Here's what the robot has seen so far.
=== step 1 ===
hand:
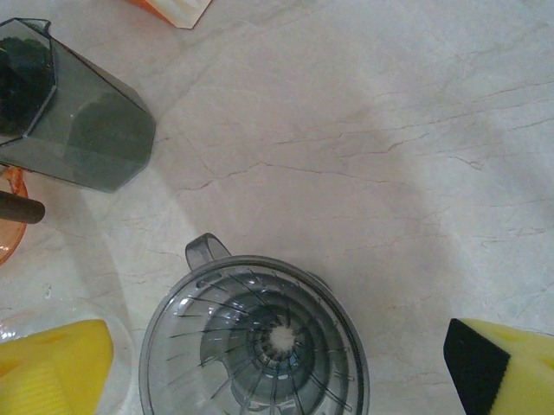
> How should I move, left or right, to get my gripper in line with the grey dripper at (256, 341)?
Left
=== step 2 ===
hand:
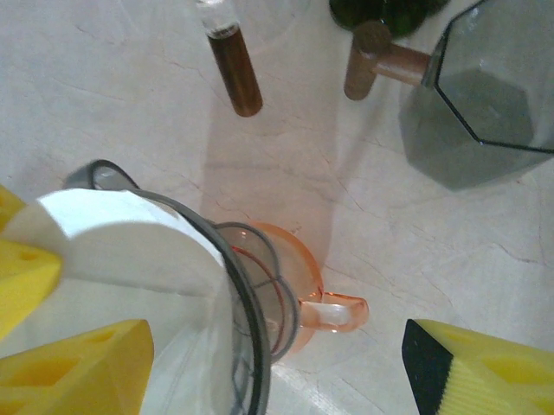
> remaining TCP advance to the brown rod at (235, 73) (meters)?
~0.163 m
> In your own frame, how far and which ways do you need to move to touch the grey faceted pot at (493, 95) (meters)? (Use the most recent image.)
0.155 m to the right; 0.039 m up; 0.184 m forward
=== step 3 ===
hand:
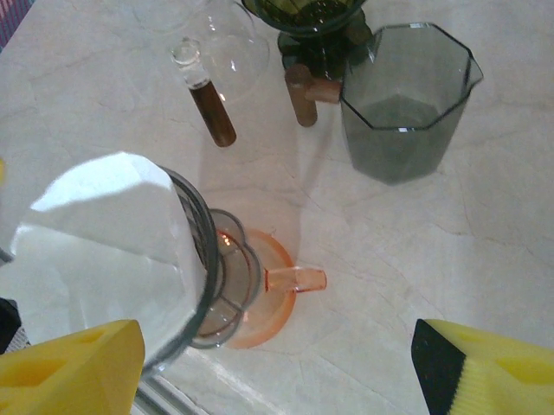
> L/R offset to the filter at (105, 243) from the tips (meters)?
0.082 m to the left
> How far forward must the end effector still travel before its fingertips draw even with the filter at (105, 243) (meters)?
~0.070 m
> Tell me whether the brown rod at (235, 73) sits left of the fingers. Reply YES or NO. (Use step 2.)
YES
